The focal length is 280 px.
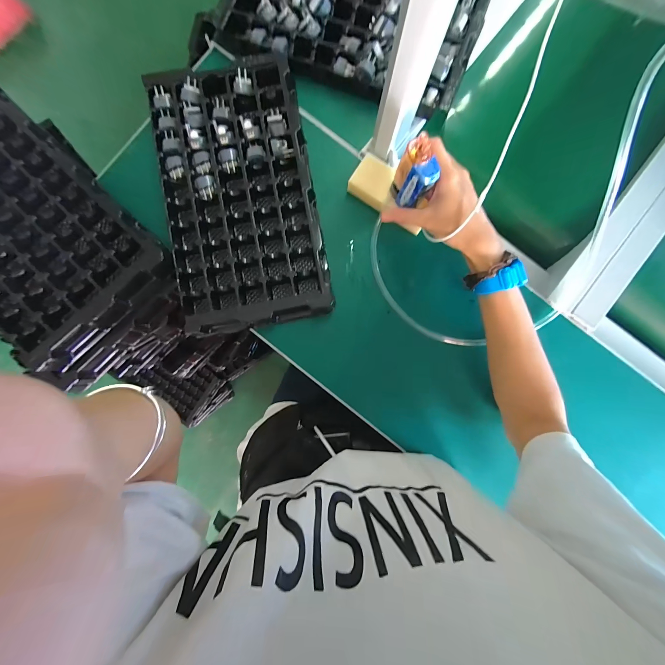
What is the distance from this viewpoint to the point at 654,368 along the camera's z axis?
432mm

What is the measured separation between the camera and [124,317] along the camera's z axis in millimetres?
366

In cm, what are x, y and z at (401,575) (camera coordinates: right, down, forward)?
(5.2, 18.3, 21.0)

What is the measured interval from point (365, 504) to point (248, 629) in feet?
0.442

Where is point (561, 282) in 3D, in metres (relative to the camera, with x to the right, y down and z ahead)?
(0.332, -0.073, 0.406)

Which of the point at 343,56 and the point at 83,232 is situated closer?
the point at 83,232

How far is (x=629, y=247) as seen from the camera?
41.0cm

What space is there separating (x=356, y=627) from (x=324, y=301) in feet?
0.996

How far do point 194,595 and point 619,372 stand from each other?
1.842 feet

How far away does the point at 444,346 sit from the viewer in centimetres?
39.7

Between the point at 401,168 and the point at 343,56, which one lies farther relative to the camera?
the point at 343,56

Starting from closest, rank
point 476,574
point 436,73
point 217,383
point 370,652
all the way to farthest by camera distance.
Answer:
point 370,652, point 476,574, point 436,73, point 217,383

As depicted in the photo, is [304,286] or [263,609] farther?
[304,286]

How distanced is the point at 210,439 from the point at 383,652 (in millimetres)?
1093

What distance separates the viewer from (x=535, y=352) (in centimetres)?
32.6

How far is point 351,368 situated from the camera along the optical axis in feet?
1.311

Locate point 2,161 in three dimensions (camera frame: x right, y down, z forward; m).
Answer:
(-0.413, -0.214, 0.350)

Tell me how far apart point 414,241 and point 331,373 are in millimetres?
227

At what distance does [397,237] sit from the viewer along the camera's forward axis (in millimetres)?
403

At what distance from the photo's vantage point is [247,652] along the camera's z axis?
0.546 feet

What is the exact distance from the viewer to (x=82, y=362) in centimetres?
36.2

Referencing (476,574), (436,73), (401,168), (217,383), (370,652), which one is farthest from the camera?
(217,383)

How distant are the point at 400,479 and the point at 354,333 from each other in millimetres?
191
